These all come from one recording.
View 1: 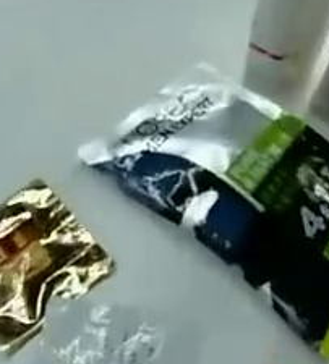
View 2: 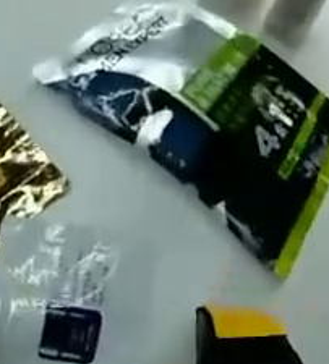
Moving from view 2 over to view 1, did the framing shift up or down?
Up
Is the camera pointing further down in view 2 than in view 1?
Yes
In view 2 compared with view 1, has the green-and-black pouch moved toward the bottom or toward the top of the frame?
Toward the top
